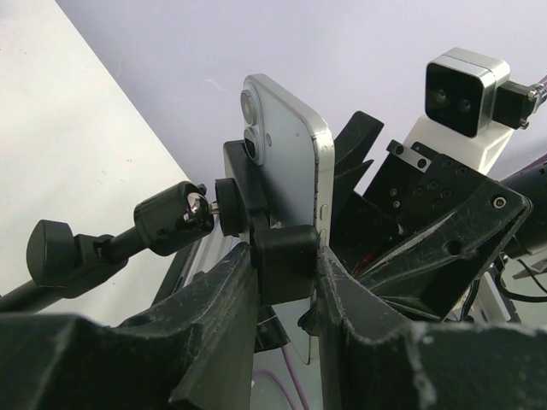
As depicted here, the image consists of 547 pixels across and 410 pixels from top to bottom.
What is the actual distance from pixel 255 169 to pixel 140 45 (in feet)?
1.718

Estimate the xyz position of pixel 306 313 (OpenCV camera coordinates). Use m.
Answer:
(0.015, 0.050, 0.168)

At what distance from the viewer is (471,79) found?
0.197 m

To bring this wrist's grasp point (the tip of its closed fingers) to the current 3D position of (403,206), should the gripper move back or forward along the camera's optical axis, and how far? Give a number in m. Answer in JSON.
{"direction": "forward", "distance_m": 0.079}

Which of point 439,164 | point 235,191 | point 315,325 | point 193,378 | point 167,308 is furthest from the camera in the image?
point 439,164

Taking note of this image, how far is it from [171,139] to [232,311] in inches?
24.74

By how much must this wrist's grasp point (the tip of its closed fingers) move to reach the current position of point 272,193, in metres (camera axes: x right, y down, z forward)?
(-0.006, -0.024, 0.028)

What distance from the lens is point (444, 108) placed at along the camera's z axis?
0.222 meters

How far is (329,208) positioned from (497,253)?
107 mm

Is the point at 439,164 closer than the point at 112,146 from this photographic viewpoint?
Yes

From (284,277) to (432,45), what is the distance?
2.007ft

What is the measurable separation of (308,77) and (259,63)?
8.5cm

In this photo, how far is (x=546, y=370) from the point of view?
0.029 meters

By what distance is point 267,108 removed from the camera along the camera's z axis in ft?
0.522

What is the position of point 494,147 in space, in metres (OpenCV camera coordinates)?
(0.135, -0.035, 0.216)

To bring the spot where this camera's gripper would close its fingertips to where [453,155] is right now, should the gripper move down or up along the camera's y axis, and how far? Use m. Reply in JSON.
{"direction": "up", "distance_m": 0.049}

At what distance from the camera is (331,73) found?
627 millimetres

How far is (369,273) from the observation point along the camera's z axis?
175 mm

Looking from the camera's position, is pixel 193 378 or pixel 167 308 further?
pixel 167 308

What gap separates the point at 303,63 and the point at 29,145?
418 mm

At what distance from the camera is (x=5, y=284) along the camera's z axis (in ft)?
0.954

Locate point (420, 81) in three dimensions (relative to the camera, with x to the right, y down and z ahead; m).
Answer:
(0.258, -0.216, 0.631)

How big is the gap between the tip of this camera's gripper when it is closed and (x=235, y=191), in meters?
0.054

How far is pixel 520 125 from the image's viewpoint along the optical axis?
0.659ft

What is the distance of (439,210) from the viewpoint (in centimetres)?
21.1

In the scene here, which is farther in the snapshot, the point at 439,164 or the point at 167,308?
the point at 439,164

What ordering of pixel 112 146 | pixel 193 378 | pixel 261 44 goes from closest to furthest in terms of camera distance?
pixel 193 378 → pixel 112 146 → pixel 261 44
